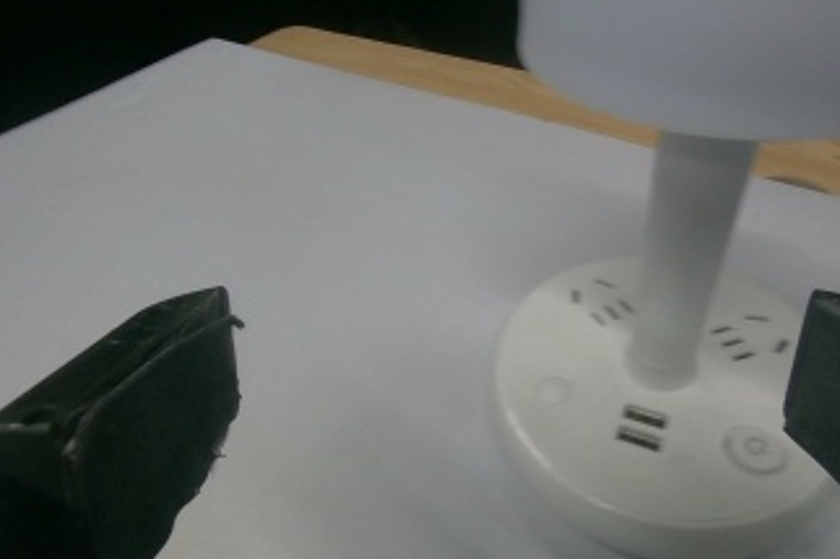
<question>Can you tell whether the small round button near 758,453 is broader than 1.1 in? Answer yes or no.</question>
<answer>No.</answer>
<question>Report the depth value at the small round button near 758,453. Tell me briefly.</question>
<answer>The small round button near 758,453 appears at a camera distance of 6.6 in.</answer>
